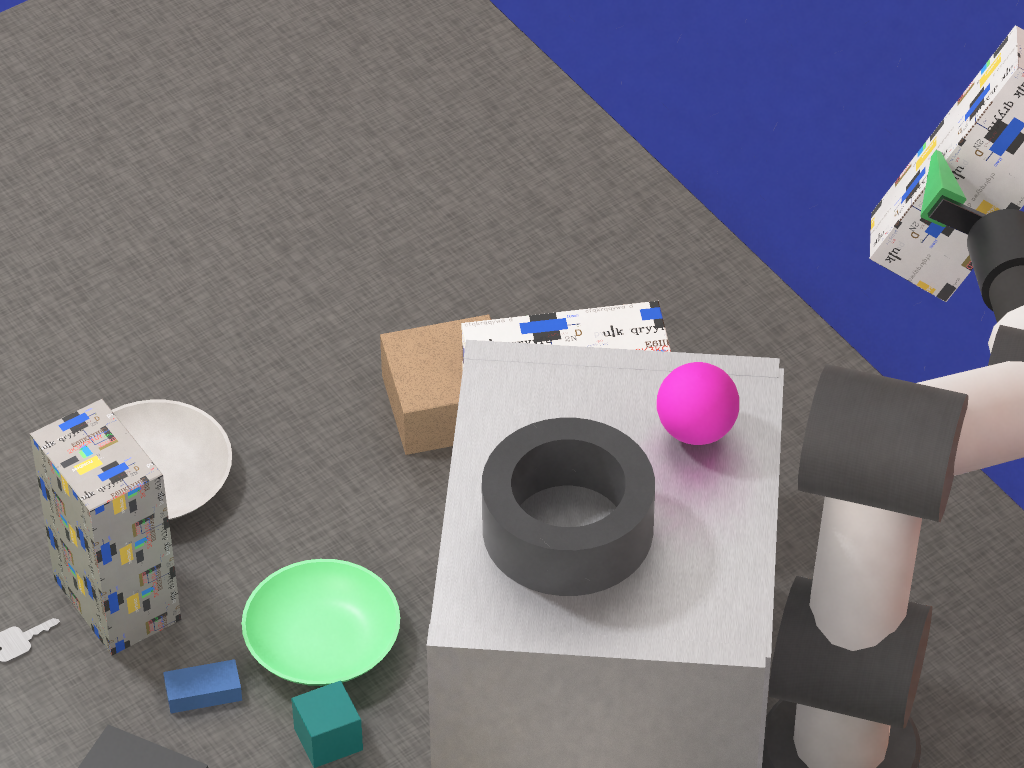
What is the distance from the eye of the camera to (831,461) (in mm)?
2303

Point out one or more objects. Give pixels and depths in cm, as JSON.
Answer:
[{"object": "block", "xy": [202, 686], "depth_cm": 258.3}]

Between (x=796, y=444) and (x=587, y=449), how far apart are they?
1.637 feet

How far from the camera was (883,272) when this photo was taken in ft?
13.27

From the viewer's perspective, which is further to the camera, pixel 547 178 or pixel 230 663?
pixel 547 178

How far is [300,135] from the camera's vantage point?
3.00 m

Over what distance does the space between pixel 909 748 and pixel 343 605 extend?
1.483 feet

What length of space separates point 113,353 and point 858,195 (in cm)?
151.1

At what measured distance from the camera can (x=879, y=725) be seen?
8.088 ft

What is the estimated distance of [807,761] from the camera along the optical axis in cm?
250.5

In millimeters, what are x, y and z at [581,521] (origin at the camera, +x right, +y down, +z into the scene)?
(47, 92, 2306)

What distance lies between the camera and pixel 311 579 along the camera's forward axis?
2653 mm

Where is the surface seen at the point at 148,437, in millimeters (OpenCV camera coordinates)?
(-293, 43, 2762)

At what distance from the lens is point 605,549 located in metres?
2.23

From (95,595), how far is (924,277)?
0.70 m

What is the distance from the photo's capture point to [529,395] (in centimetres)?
238.2

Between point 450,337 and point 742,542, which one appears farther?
point 450,337

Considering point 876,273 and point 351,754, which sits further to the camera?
point 876,273
